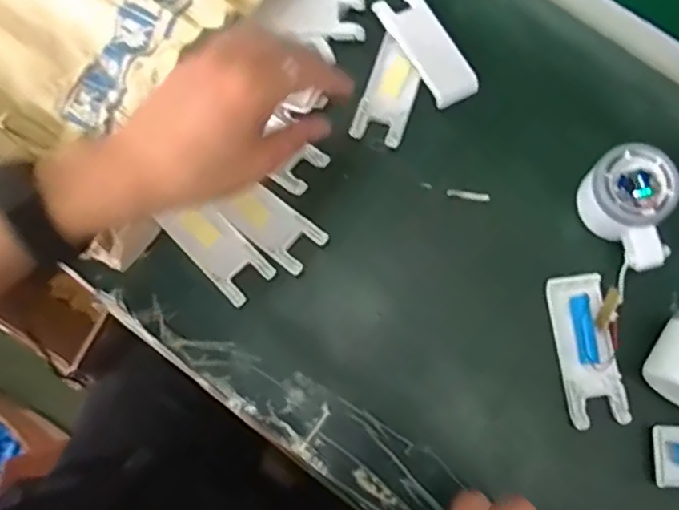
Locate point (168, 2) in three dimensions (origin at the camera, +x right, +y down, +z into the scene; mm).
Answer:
(-128, -191, 472)

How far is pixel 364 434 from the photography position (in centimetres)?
42.9

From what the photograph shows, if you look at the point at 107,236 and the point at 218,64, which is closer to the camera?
the point at 218,64

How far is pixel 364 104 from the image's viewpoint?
480 millimetres

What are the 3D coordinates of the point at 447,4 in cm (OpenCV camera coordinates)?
(9.3, -21.2, 50.8)

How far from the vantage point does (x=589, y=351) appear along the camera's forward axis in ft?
1.372

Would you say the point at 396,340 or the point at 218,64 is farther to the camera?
the point at 396,340

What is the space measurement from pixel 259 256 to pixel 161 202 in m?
0.130

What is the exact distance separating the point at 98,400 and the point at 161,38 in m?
0.373

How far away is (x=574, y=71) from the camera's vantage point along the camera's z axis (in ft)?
1.602

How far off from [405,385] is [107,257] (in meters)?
0.236

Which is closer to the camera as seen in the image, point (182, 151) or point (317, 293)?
point (182, 151)

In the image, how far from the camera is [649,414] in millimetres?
404

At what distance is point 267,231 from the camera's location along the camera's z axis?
0.460 metres

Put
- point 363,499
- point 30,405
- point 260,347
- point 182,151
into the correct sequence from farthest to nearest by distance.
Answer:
1. point 30,405
2. point 260,347
3. point 363,499
4. point 182,151

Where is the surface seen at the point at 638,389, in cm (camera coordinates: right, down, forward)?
(21.0, 9.4, 40.8)

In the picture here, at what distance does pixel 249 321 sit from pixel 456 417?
0.559 ft

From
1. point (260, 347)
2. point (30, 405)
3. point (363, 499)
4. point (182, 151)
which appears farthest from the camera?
point (30, 405)

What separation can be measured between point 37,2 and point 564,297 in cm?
46.2

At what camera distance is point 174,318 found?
46.2 centimetres

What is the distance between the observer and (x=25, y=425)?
47.49 inches

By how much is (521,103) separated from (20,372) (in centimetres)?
115.0

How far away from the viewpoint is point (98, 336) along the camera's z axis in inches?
26.35
